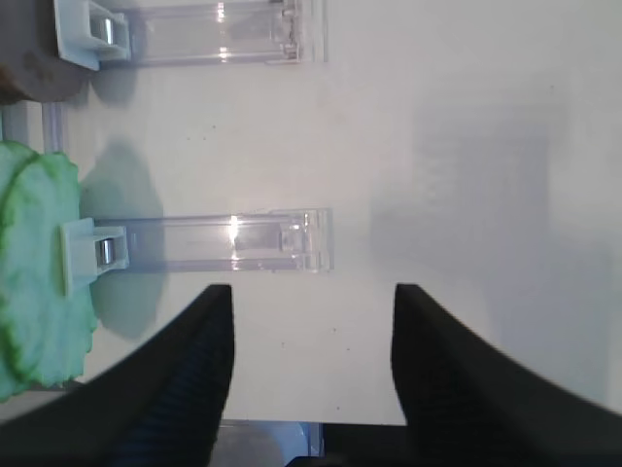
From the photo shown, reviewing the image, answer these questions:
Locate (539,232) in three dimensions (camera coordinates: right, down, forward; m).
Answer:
(0.133, 0.008, 0.281)

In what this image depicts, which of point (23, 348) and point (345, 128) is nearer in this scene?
point (23, 348)

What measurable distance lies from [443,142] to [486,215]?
5.0 centimetres

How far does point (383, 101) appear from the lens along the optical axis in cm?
28.1

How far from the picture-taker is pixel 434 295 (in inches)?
11.39

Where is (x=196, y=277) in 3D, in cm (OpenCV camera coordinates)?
(-7.4, 3.7, 30.0)

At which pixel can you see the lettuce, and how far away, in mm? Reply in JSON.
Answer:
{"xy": [34, 264], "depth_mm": 231}

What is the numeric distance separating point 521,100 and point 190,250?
0.22 metres

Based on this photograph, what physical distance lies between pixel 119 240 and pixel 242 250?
0.245 feet

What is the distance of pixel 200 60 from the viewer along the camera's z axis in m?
0.29

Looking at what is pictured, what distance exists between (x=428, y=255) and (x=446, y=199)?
0.115ft

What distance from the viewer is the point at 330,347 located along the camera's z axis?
29.8cm

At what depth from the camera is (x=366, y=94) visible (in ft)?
0.93

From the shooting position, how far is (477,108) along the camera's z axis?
278mm

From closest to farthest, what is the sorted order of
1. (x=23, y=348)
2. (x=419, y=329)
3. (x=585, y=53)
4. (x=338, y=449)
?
(x=419, y=329) < (x=23, y=348) < (x=585, y=53) < (x=338, y=449)

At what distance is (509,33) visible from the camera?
27.2cm

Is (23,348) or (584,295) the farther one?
(584,295)

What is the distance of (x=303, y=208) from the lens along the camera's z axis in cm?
29.1
